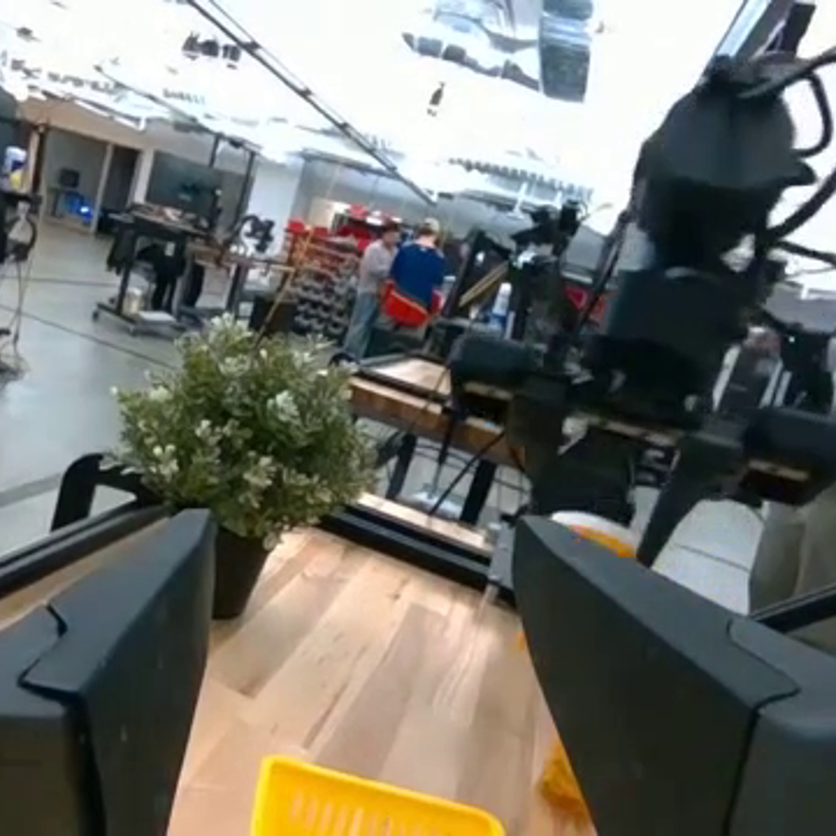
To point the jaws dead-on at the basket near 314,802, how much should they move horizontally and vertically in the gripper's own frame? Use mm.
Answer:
7mm to the left; 222mm down
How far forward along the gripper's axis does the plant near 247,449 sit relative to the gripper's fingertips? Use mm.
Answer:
369mm
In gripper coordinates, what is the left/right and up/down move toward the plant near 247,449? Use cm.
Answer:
5.1cm to the left; 13.1cm down
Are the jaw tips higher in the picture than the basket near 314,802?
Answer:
yes
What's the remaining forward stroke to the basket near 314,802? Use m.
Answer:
0.165m
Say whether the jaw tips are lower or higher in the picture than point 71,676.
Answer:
higher
